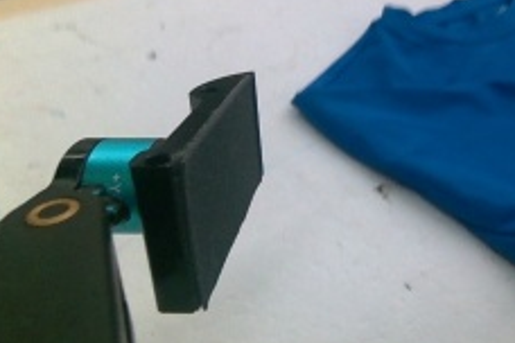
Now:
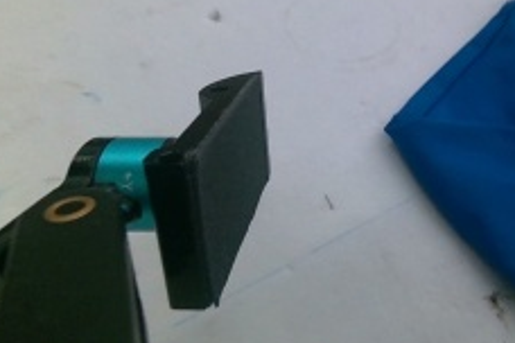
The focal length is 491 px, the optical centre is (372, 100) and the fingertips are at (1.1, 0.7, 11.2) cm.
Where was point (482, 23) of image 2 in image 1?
[357, 37]
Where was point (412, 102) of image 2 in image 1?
[310, 87]
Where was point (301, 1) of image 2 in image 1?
[219, 40]
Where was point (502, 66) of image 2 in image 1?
[374, 57]
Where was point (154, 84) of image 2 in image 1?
[110, 102]
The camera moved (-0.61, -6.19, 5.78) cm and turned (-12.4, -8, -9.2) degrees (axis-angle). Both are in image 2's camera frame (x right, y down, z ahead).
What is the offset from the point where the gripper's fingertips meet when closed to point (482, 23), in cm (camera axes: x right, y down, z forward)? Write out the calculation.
Match in image 1: (357, 37)
Lens distortion: small
With the camera's turn undone = (357, 37) rotated by (12.4, 8, 9.2) degrees = (447, -73)
Disparity in y = -73 - 23 = -96 px
Pixels from centre = -73 - 100 = -173 px
Depth = (focal length · move down - pixels from centre · move ahead) / disparity = (491 · (-6.19) - (-173) · 5.78) / (-96) = (-3039.29 - (-999.94)) / (-96) = -2039.35 / (-96) = 21.2 cm
Right of the camera = (x - centre x) · depth / focal length = (482 - 372) · 21.2 / 491 = 4.7 cm
Down from the camera = (y - centre y) · depth / focal length = (23 - 100) · 21.2 / 491 = -3.3 cm
From the fingertips = (right, down, depth) - fingertips = (4.7, -3.3, 21.2) - (1.1, 0.7, 11.2) = (3.6, -4.0, 10.0) cm
If I closed now, would that point be between the fingertips? no
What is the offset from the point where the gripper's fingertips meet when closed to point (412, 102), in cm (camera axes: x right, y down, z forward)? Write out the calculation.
Match in image 1: (310, 87)
Lens distortion: small
With the camera's turn undone = (310, 87) rotated by (12.4, 8, 9.2) degrees = (390, -25)
Disparity in y = -25 - 102 = -127 px
Pixels from centre = -25 - 100 = -125 px
Depth = (focal length · move down - pixels from centre · move ahead) / disparity = (491 · (-6.19) - (-125) · 5.78) / (-127) = (-3039.29 - (-722.5)) / (-127) = -2316.79 / (-127) = 18.2 cm
Right of the camera = (x - centre x) · depth / focal length = (412 - 372) · 18.2 / 491 = 1.5 cm
Down from the camera = (y - centre y) · depth / focal length = (102 - 100) · 18.2 / 491 = 0.1 cm
From the fingertips = (right, down, depth) - fingertips = (1.5, 0.1, 18.2) - (1.1, 0.7, 11.2) = (0.4, -0.6, 7.0) cm
If I closed now, would that point be between the fingertips? no
